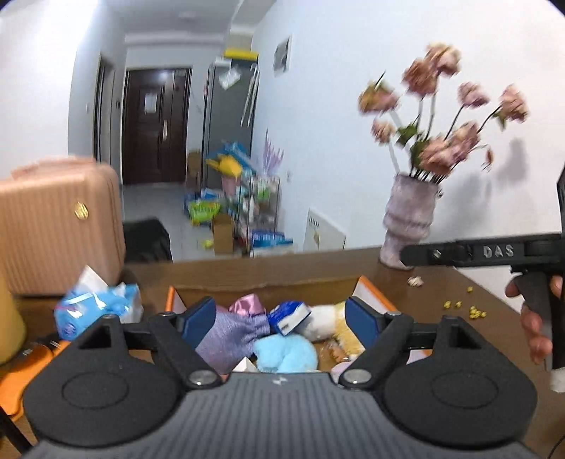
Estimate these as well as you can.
- Where in the image can you see a cardboard box?
- (x=329, y=293)
